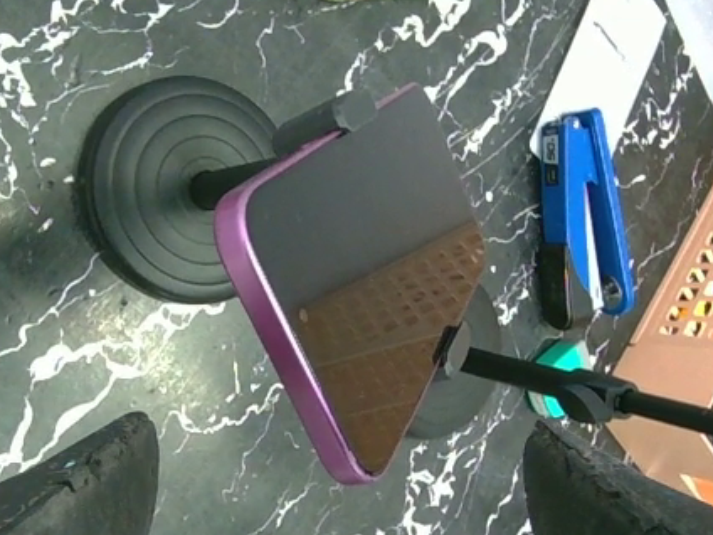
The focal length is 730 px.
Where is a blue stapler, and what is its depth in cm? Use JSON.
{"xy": [582, 258], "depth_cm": 51.1}
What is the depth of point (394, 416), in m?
0.18
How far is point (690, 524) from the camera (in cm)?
8.9
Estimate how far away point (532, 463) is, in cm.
14.0
